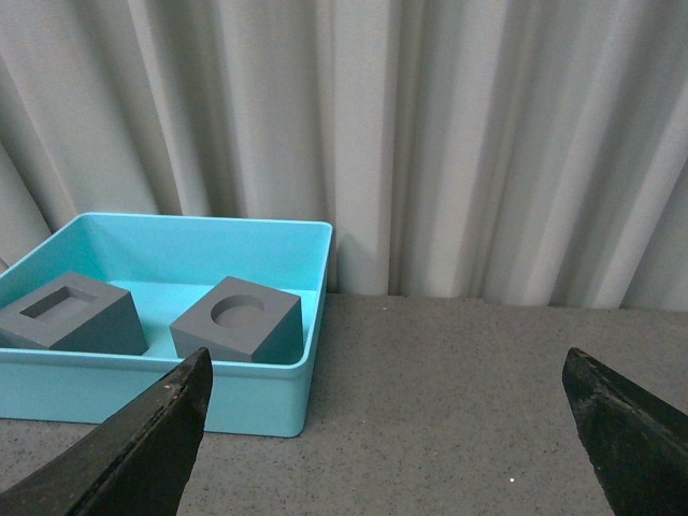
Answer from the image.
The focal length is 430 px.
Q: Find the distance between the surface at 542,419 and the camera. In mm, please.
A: 405 millimetres
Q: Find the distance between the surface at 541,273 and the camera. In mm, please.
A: 538 millimetres
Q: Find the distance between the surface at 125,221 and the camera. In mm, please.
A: 537 millimetres
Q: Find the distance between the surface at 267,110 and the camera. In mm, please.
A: 462 millimetres
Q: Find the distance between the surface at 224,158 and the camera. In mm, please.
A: 528 millimetres
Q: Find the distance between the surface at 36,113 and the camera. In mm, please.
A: 455 millimetres
